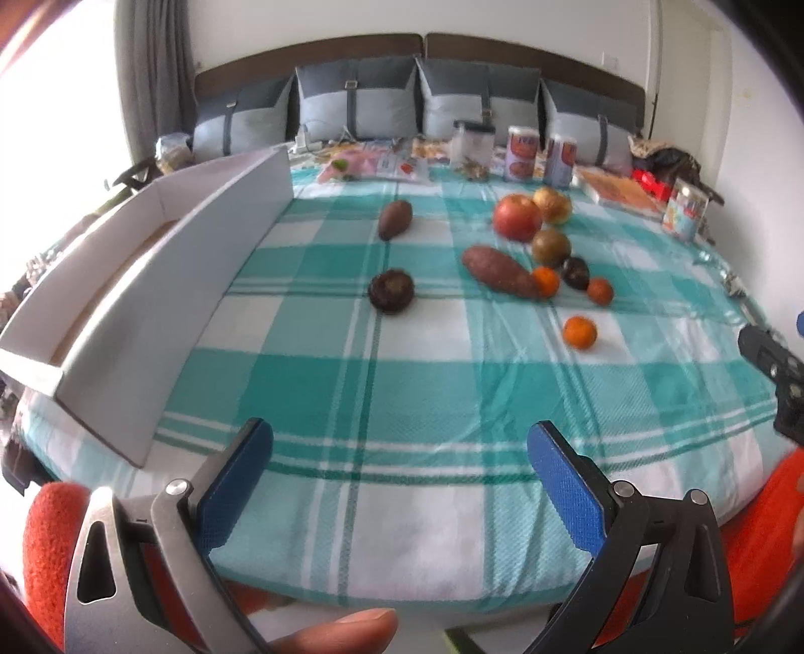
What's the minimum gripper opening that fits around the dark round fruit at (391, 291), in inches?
1.7
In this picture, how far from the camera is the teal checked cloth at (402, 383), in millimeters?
230
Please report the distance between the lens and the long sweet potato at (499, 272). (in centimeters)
28.7
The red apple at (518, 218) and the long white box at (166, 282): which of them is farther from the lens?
red apple
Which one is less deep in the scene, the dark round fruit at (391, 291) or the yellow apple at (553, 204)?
dark round fruit
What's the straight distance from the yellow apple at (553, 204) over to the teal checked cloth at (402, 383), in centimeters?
36.7
